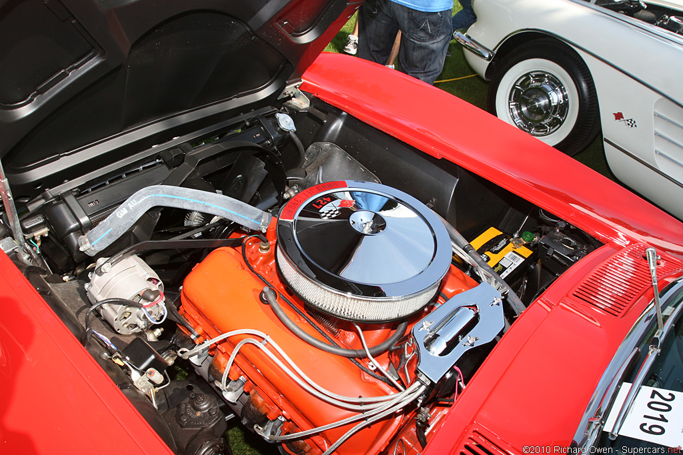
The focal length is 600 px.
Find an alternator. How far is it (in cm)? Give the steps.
Location: (129, 289)
Opposite edges: (97, 261), (155, 322)
Span in pixels = √((155 − 97)² + (322 − 261)²) = 84 px
Real span ≈ 18.3 cm
Depth = focal length × real span / span in pixels = 600 × 18.3 / 84 = 130.7 cm
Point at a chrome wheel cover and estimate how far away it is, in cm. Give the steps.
Location: (539, 103)
Opposite edges: (535, 71), (543, 135)
Span in pixels = √((543 − 535)² + (135 − 71)²) = 64 px
Real span ≈ 31.6 cm
Depth = focal length × real span / span in pixels = 600 × 31.6 / 64 = 296.2 cm
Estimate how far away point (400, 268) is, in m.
1.244
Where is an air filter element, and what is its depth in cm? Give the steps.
Location: (361, 250)
Opposite edges: (278, 232), (447, 269)
Span in pixels = √((447 − 278)² + (269 − 232)²) = 173 px
Real span ≈ 36.5 cm
Depth = focal length × real span / span in pixels = 600 × 36.5 / 173 = 126.6 cm
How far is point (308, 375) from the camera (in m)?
1.210
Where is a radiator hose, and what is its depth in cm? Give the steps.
Location: (174, 201)
Opposite edges: (79, 238), (268, 214)
Span in pixels = √((268 − 79)² + (238 − 214)²) = 191 px
Real span ≈ 41.0 cm
Depth = focal length × real span / span in pixels = 600 × 41.0 / 191 = 128.8 cm
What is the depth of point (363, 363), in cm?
125.2
